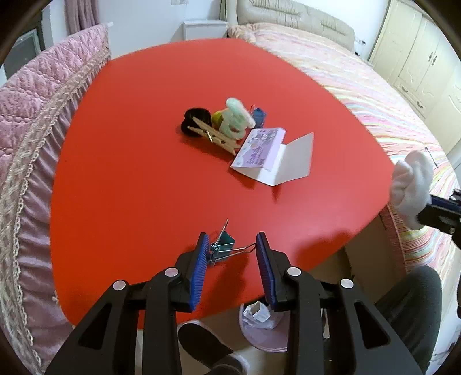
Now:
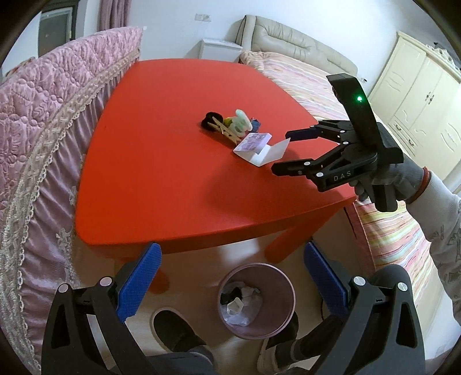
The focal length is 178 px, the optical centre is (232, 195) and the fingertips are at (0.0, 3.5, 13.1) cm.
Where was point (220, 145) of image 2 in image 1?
[210, 158]
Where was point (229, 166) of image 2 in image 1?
[227, 192]
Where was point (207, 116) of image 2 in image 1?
[187, 117]
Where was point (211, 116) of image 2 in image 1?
[192, 117]
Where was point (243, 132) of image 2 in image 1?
[242, 132]
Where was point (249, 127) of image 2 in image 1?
[250, 124]
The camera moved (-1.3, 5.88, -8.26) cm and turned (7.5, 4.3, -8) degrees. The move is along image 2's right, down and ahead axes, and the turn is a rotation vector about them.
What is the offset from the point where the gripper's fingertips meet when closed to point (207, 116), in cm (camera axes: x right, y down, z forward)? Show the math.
Same point in image 1: (187, 117)
Lens distortion: small
Without the rotation = (187, 117) rotated by (-7.5, -4.3, 8) degrees = (185, 136)
Shift in x = 185 - 207 = -22 px
Pixels from centre = 185 - 232 = -47 px
Depth = (focal length · move right - pixels from centre · move ahead) / shift = (178 · (-1.3) - (-47) · (-8.26)) / (-22) = (-231.4 - 388.22) / (-22) = -619.62 / (-22) = 28.2 cm
Right of the camera ≈ -4.3 cm
Down from the camera ≈ -13.4 cm
From the fingertips = (right, down, depth) - fingertips = (-4.3, -13.4, 28.2) - (0.0, 3.5, 13.1) = (-4.3, -16.9, 15.1) cm
Is that point where the fingertips would close? no
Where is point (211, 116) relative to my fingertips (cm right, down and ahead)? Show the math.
Same point in image 1: (192, 117)
Lens distortion: small
Without the rotation = (192, 117) rotated by (-7.5, -4.3, 8) degrees = (189, 137)
Shift in x = 189 - 211 = -22 px
Pixels from centre = 189 - 232 = -43 px
Depth = (focal length · move right - pixels from centre · move ahead) / shift = (178 · (-1.3) - (-43) · (-8.26)) / (-22) = (-231.4 - 355.18) / (-22) = -586.58 / (-22) = 26.7 cm
Right of the camera ≈ -3.4 cm
Down from the camera ≈ -12.7 cm
From the fingertips = (right, down, depth) - fingertips = (-3.4, -12.7, 26.7) - (0.0, 3.5, 13.1) = (-3.4, -16.2, 13.6) cm
Is that point where the fingertips would close? no
